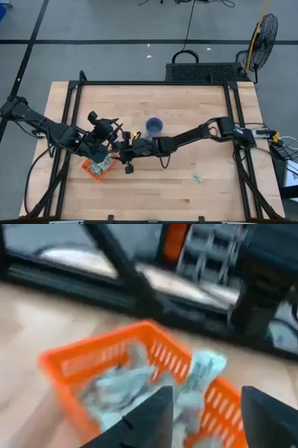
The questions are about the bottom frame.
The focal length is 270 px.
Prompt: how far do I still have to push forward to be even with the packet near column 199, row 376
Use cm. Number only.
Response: 10

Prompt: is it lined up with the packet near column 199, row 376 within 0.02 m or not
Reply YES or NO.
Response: NO

